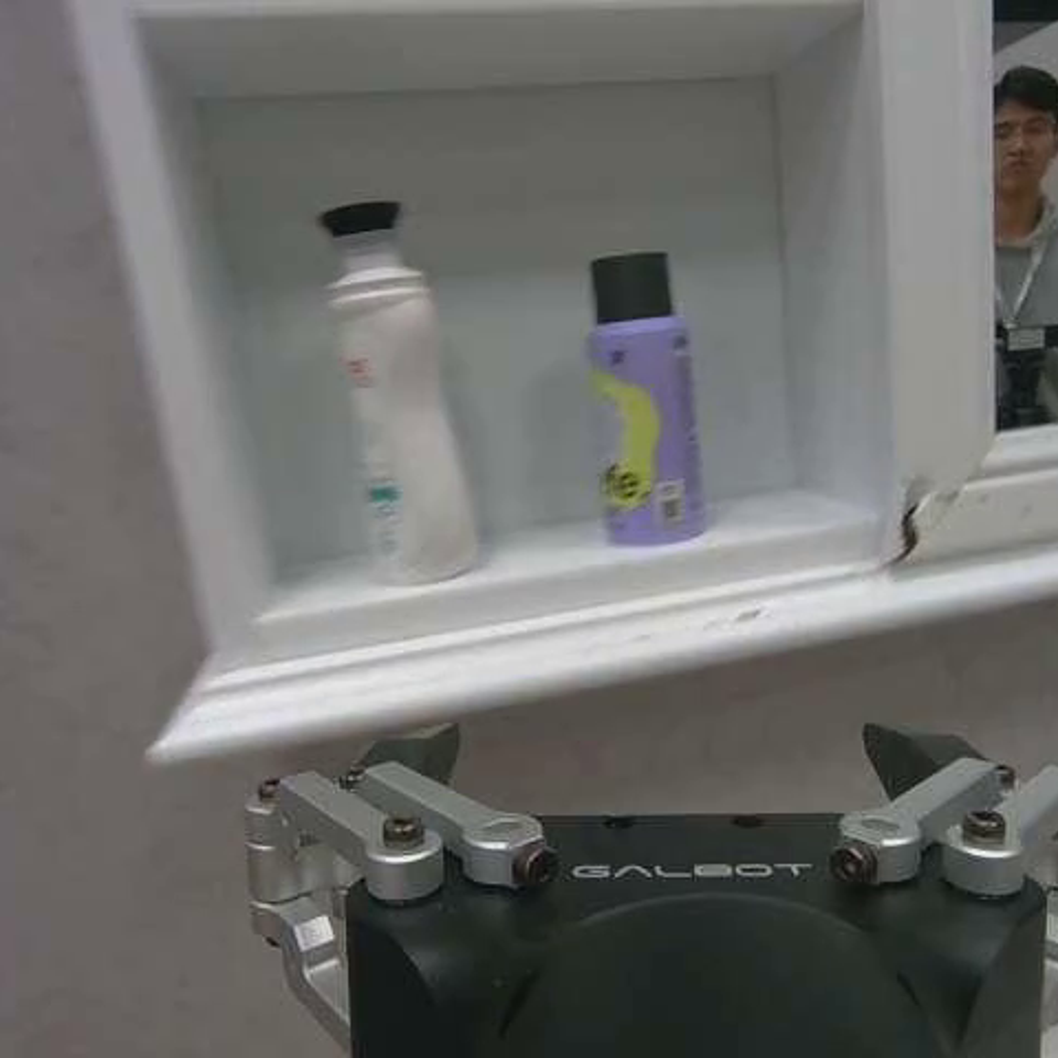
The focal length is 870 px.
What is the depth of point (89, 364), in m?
0.394
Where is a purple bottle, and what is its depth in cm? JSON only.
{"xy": [642, 406], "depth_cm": 38.3}
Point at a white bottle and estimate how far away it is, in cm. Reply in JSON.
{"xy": [400, 406], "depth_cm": 35.8}
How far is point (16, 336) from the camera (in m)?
0.385
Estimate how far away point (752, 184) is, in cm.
45.1
